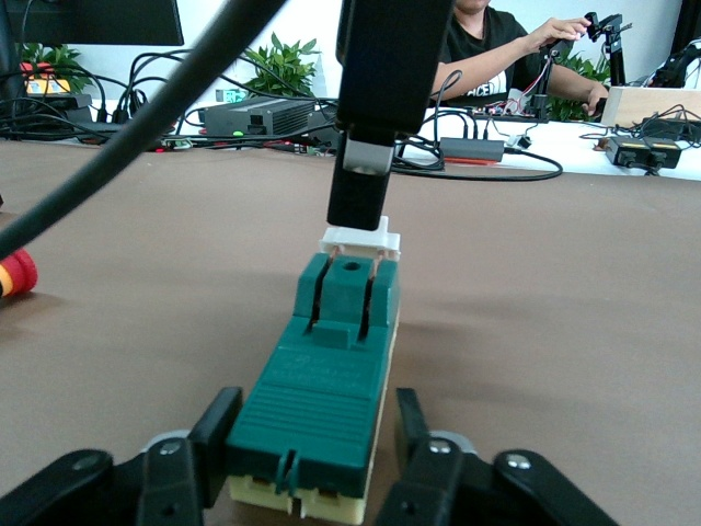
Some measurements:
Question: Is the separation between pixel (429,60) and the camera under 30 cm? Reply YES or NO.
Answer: YES.

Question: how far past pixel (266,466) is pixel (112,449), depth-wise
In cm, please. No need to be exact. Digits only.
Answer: 3

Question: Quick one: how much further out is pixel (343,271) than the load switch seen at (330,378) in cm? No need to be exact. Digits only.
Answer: 4

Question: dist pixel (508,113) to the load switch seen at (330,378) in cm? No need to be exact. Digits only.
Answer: 122

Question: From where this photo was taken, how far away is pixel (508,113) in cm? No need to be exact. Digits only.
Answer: 119

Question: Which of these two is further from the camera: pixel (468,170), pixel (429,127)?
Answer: pixel (429,127)

